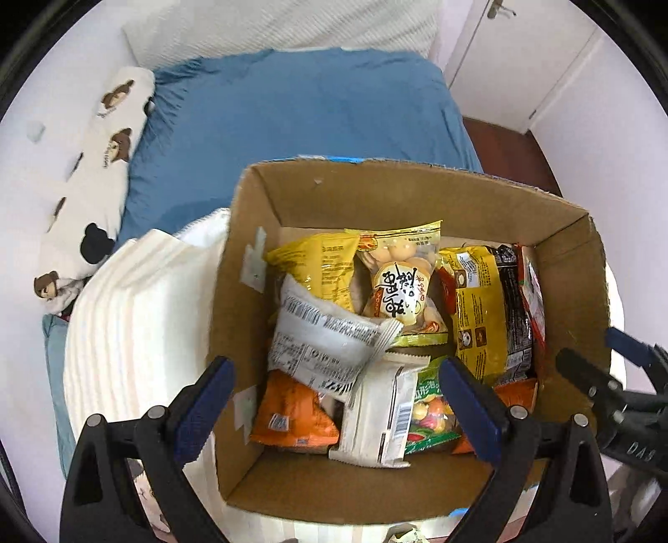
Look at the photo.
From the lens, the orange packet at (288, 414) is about 20 centimeters away.
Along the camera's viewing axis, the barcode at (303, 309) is 20 centimeters out.
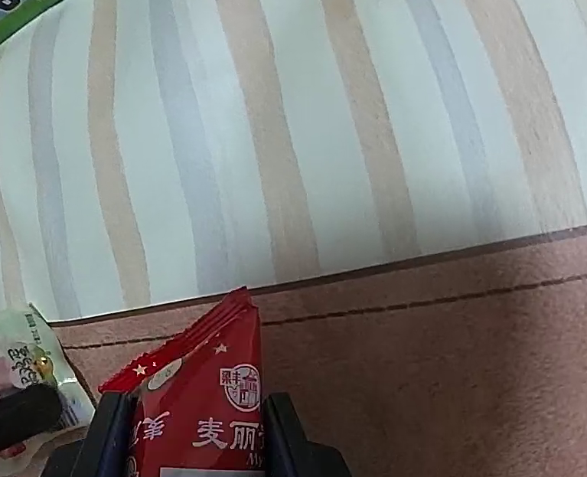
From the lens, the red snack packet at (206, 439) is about 9 centimeters away.
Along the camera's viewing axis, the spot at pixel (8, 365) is 15 centimeters out.
